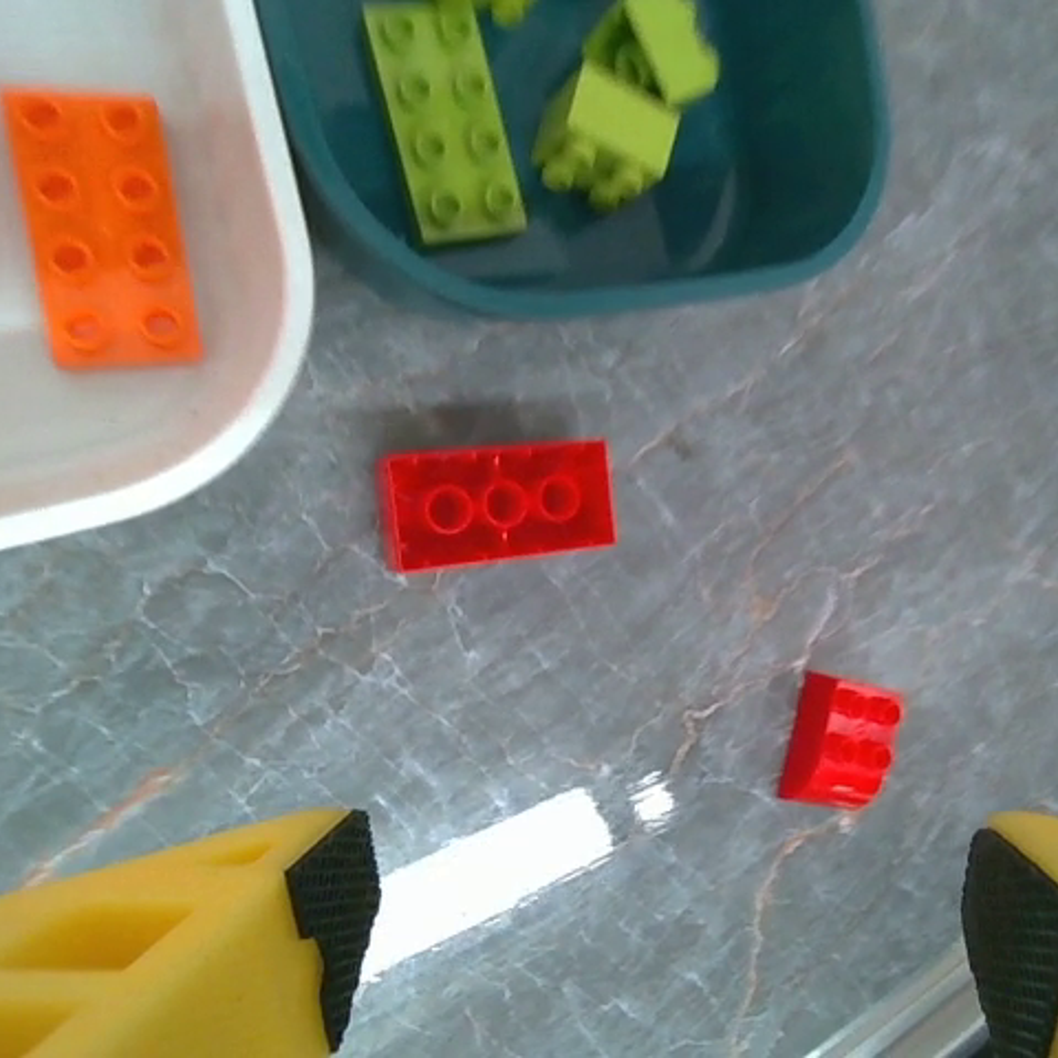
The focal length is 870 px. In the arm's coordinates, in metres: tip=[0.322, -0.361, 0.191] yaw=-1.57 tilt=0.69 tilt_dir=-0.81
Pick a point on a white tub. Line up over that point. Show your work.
White tub: at (69, 452)
Going straight down, the gripper lands at: (360, 661)
Offset right in the picture ≈ -0.069 m
Offset up in the picture ≈ 0.056 m
Picture right, in the arm's axes = (cos(yaw), sin(yaw)) = (cos(-1.57), sin(-1.57)) = (0.001, -1.000)
Picture up, in the arm's axes = (-sin(yaw), cos(yaw)) = (1.000, 0.001)
Move = offset right · picture right + offset up · picture up = -0.069 · (0.001, -1.000) + 0.056 · (1.000, 0.001) = (0.056, 0.069) m
New position = tip + move = (0.322, -0.361) + (0.056, 0.069) = (0.378, -0.292) m
Length of the move = √(0.056² + 0.069²) = 0.089 m
Lined up before moving (within 0.02 m)? 0.089 ≥ 0.02, so no
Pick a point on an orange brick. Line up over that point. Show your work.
Orange brick: at (89, 153)
Going straight down, the gripper lands at: (360, 661)
Offset right in the picture ≈ -0.064 m
Offset up in the picture ≈ 0.126 m
Picture right, in the arm's axes = (cos(yaw), sin(yaw)) = (cos(-1.57), sin(-1.57)) = (0.001, -1.000)
Picture up, in the arm's axes = (-sin(yaw), cos(yaw)) = (1.000, 0.001)
Move = offset right · picture right + offset up · picture up = -0.064 · (0.001, -1.000) + 0.126 · (1.000, 0.001) = (0.126, 0.064) m
New position = tip + move = (0.322, -0.361) + (0.126, 0.064) = (0.448, -0.297) m
Length of the move = √(0.126² + 0.064²) = 0.141 m
Lined up before moving (within 0.02 m)? 0.141 ≥ 0.02, so no
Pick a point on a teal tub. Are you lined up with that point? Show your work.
Teal tub: at (770, 188)
Going straight down, the gripper lands at: (360, 661)
Offset right in the picture ≈ 0.127 m
Offset up in the picture ≈ 0.149 m
Picture right, in the arm's axes = (cos(yaw), sin(yaw)) = (cos(-1.57), sin(-1.57)) = (0.001, -1.000)
Picture up, in the arm's axes = (-sin(yaw), cos(yaw)) = (1.000, 0.001)
Move = offset right · picture right + offset up · picture up = 0.127 · (0.001, -1.000) + 0.149 · (1.000, 0.001) = (0.149, -0.127) m
New position = tip + move = (0.322, -0.361) + (0.149, -0.127) = (0.471, -0.488) m
Length of the move = √(0.149² + (-0.127)²) = 0.196 m
Lined up (within 0.02 m)? 0.196 ≥ 0.02, so no
